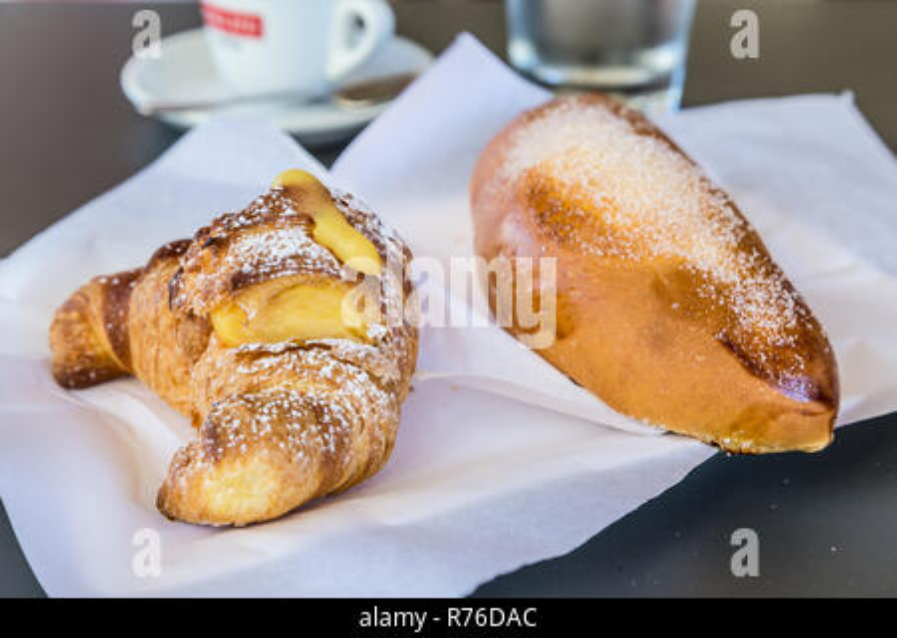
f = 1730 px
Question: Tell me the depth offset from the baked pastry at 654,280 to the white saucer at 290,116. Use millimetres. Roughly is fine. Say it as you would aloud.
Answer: One hundred eighty-three millimetres.

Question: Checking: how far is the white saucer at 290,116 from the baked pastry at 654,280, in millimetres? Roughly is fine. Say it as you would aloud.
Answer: Two hundred twenty-seven millimetres.

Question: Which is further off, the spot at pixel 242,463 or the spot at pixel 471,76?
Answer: The spot at pixel 471,76.

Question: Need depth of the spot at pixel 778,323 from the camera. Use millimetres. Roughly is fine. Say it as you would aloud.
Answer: Four hundred fifty-eight millimetres.

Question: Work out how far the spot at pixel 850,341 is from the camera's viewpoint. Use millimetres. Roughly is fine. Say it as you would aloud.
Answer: Four hundred ninety-two millimetres.

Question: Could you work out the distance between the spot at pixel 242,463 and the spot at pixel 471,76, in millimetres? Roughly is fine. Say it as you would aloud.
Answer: Two hundred thirty-six millimetres.

